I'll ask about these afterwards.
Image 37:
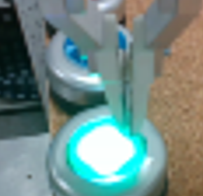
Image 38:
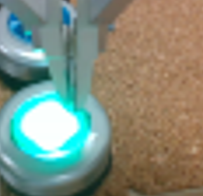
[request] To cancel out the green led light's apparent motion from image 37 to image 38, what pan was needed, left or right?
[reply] Left.
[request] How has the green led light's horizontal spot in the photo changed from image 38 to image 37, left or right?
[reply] Right.
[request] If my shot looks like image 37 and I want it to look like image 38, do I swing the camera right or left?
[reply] Right.
